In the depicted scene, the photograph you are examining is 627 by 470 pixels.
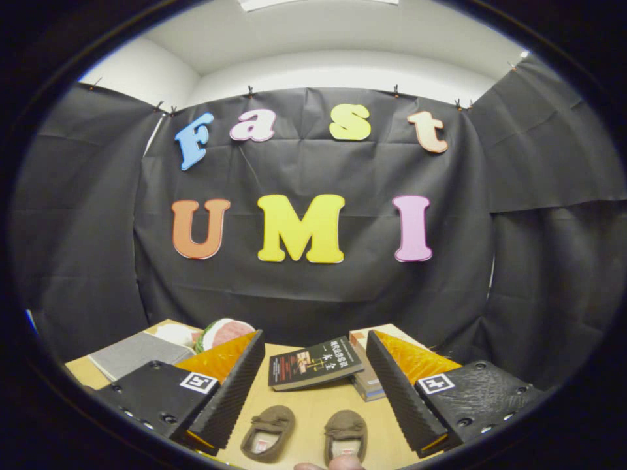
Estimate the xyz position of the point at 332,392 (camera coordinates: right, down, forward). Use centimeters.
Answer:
(4.4, 51.5, 42.9)

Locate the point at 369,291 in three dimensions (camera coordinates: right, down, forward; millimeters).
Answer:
(224, 260, 795)

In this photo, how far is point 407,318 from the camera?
0.776 metres

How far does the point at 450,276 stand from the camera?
2.470ft

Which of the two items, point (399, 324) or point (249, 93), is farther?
point (249, 93)

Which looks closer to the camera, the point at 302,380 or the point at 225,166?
the point at 302,380

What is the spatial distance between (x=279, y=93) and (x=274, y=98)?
4.9 centimetres

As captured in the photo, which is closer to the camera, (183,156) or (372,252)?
(372,252)

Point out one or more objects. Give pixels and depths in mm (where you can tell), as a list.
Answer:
- dark book (313, 363): 489 mm
- table (319, 408)

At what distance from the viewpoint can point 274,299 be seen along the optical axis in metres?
0.827

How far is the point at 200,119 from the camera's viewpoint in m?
0.925

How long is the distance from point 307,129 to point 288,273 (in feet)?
2.442

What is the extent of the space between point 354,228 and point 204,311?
2.666ft

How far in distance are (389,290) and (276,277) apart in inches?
18.40

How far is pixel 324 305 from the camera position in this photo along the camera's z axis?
2.654ft

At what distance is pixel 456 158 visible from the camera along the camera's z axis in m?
0.767

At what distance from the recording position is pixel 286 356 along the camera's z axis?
554 millimetres

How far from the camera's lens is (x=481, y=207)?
2.415ft
